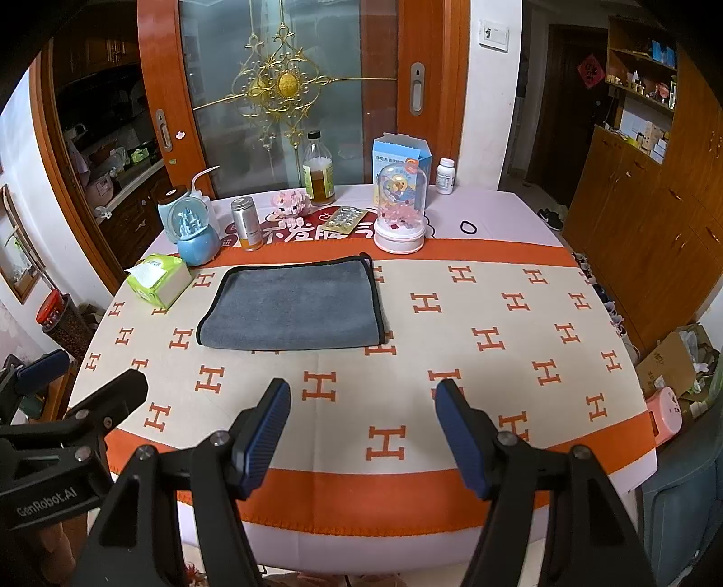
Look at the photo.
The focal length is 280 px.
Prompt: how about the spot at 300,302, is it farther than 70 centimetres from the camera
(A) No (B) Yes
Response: A

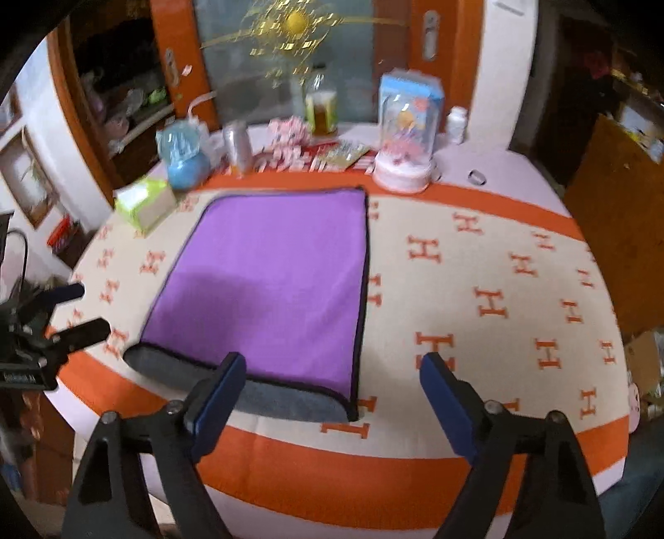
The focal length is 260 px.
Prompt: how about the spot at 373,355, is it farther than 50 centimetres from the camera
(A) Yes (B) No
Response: B

